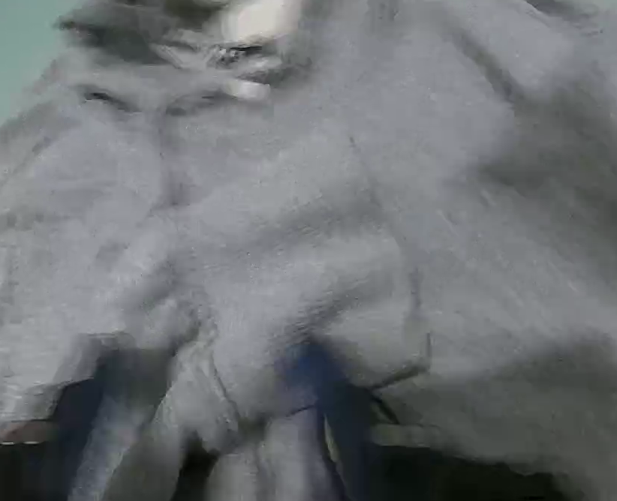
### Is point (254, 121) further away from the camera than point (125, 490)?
Yes

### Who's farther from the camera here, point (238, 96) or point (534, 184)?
Point (238, 96)

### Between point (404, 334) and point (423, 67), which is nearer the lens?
Point (404, 334)

